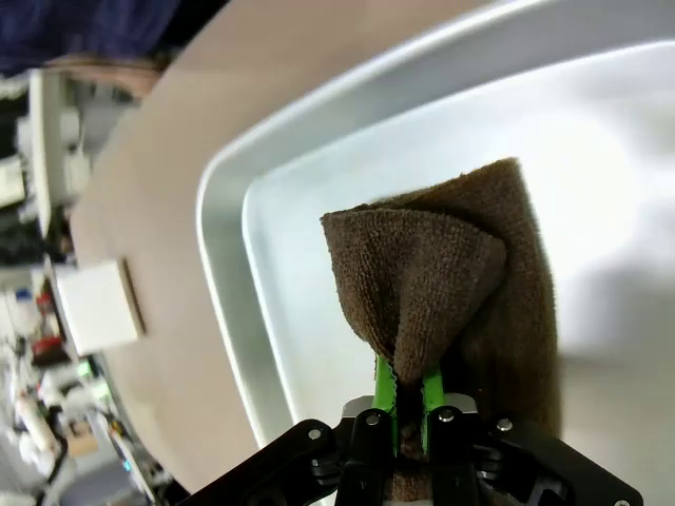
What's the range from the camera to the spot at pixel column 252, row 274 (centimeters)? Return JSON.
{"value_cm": 24.1}

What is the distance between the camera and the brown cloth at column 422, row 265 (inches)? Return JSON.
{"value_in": 4.7}

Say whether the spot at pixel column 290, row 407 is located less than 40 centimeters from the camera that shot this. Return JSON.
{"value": true}

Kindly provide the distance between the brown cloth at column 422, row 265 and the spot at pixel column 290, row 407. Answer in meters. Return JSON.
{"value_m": 0.175}

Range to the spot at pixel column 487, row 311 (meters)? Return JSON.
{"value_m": 0.124}

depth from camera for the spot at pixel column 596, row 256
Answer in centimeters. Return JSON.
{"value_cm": 10.6}

